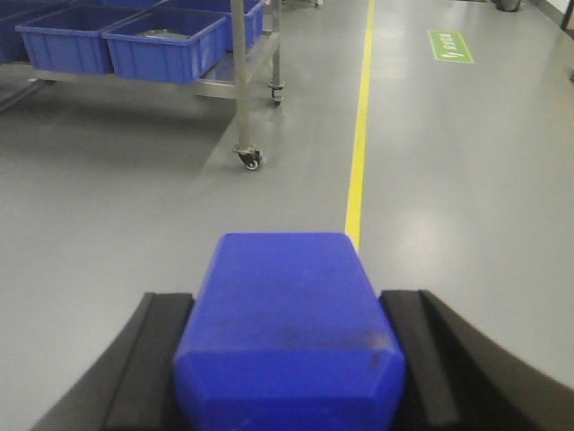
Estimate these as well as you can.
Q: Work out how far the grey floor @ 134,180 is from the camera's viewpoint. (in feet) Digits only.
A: 6.1
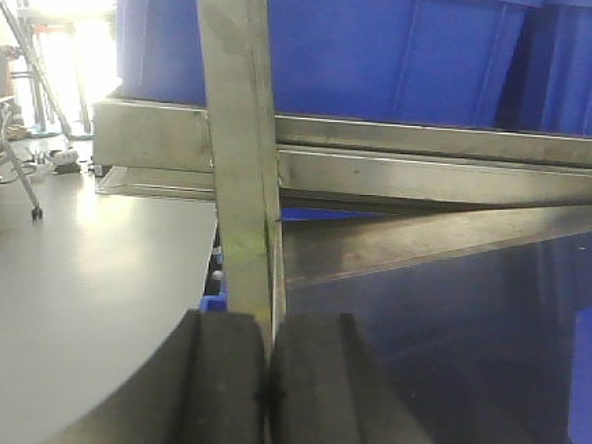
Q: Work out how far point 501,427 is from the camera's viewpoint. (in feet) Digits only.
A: 1.2
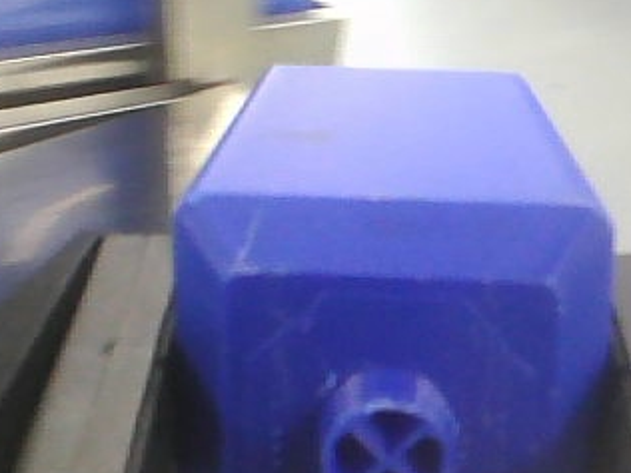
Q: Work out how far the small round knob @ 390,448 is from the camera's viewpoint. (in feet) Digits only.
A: 0.3
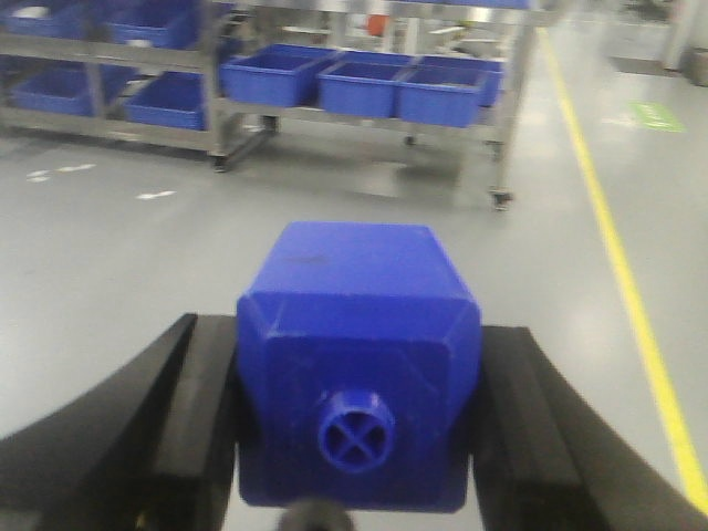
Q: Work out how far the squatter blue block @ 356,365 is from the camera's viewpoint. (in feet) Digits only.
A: 0.3
